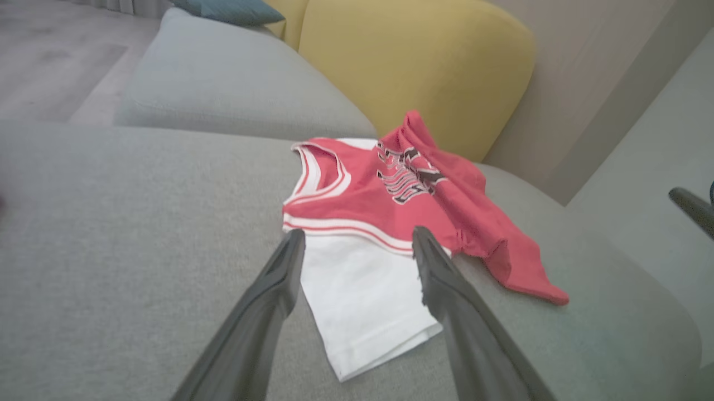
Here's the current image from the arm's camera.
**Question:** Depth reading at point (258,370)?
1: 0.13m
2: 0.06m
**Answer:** 2

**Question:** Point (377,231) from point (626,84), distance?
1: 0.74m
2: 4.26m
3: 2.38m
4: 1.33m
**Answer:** 1

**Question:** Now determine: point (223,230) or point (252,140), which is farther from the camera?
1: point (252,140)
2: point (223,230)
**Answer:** 1

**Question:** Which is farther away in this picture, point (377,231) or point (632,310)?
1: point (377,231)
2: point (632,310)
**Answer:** 2

